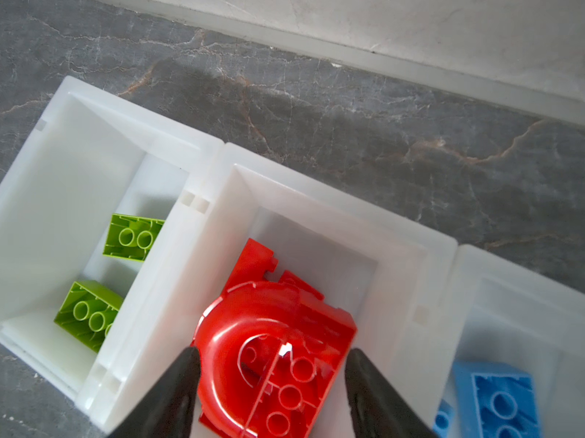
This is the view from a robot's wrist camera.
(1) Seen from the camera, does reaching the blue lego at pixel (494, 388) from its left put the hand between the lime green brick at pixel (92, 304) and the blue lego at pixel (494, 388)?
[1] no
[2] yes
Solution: 2
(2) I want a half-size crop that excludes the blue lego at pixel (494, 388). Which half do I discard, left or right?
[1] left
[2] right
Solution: 2
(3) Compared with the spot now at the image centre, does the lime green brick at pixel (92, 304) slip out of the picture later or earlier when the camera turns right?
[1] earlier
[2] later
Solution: 1
